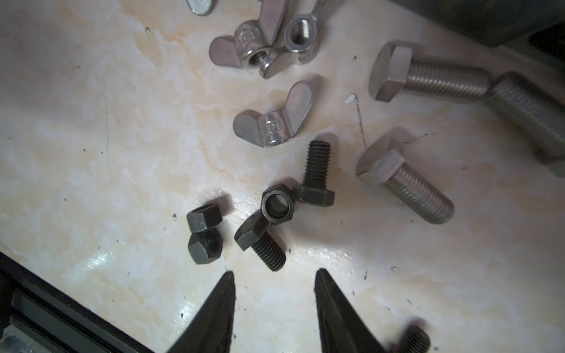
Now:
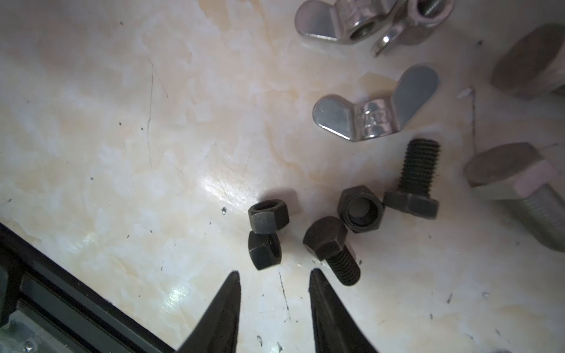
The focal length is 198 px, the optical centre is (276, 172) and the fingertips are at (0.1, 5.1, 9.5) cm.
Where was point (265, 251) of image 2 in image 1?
[201, 248]
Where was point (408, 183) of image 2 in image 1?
[309, 178]
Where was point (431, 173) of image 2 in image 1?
[326, 169]
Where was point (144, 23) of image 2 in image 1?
[96, 65]
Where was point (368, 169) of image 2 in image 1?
[285, 169]
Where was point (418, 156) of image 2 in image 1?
[313, 155]
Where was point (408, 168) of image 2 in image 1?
[309, 165]
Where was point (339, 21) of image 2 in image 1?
[237, 52]
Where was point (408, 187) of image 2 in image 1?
[309, 182]
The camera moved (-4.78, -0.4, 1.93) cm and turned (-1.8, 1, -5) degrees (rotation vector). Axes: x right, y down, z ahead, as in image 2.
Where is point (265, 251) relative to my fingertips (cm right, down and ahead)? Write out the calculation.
Match in image 1: (201, 248)
Lens distortion: small
Without the rotation = (201, 248) rotated by (1.8, -1, 5) degrees = (192, 235)
Disparity in x = 192 - 265 = -73 px
Pixels from centre = 192 - 276 = -84 px
Depth = (focal length * move right - pixels from centre * move ahead) / disparity = (198 * (-4.78) - (-84) * 1.93) / (-73) = (-946.44 - (-162.12)) / (-73) = -784.32 / (-73) = 10.7 cm
Right of the camera: about -0.6 cm
Down from the camera: about 4.0 cm
From the fingertips = (right, down, depth) - fingertips = (-0.6, 4.0, 10.7) - (0.1, 5.1, 9.5) = (-0.7, -1.1, 1.2) cm
Would closing now pinch that exact spot? no
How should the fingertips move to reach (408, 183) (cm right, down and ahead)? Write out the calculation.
Match in image 1: (309, 178)
Lens distortion: small
Without the rotation = (309, 178) rotated by (1.8, -1, 5) degrees = (305, 174)
Disparity in x = 305 - 408 = -103 px
Pixels from centre = 305 - 276 = 29 px
Depth = (focal length * move right - pixels from centre * move ahead) / disparity = (198 * (-4.78) - 29 * 1.93) / (-103) = (-946.44 - 55.97) / (-103) = -1002.41 / (-103) = 9.7 cm
Right of the camera = (x - centre x) * depth / focal length = (408 - 276) * 9.7 / 198 = 6.5 cm
Down from the camera = (y - centre y) * depth / focal length = (183 - 172) * 9.7 / 198 = 0.5 cm
From the fingertips = (right, down, depth) - fingertips = (6.5, 0.5, 9.7) - (0.1, 5.1, 9.5) = (6.4, -4.6, 0.2) cm
Would closing now pinch that exact spot? no
